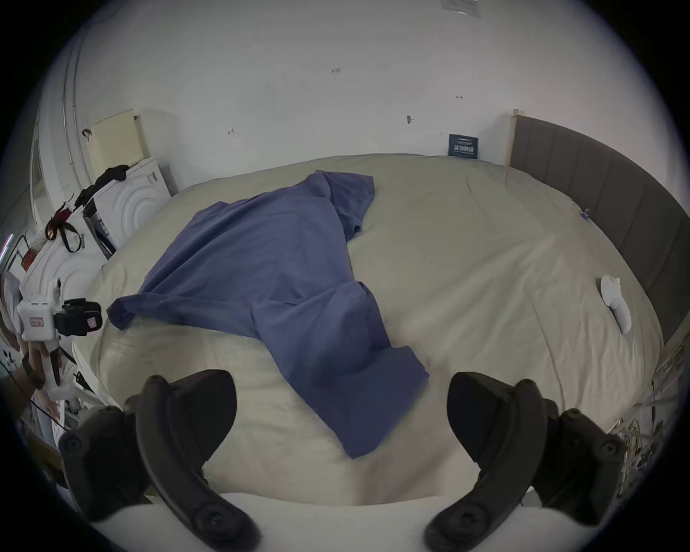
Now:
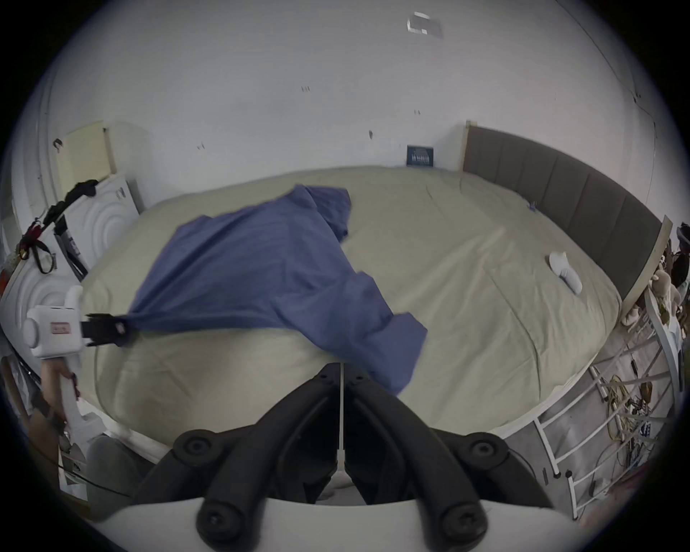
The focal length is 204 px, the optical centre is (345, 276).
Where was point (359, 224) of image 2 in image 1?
[378, 219]
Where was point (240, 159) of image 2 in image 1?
[270, 144]
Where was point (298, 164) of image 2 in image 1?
[331, 150]
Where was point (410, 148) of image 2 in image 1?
[452, 136]
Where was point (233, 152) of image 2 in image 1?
[262, 137]
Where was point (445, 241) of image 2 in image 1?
[481, 248]
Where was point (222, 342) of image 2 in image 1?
[199, 343]
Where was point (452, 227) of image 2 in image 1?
[492, 230]
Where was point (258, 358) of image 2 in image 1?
[226, 369]
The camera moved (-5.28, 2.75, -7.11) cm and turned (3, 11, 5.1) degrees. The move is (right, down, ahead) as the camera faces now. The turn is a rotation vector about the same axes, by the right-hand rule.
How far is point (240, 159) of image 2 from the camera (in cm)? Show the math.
Same point in image 1: (270, 144)
Lens distortion: too large to triangulate
Depth ~ 92.9 cm
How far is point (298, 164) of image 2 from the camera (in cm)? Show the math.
Same point in image 1: (331, 150)
Lens distortion: too large to triangulate
Depth ~ 101.0 cm
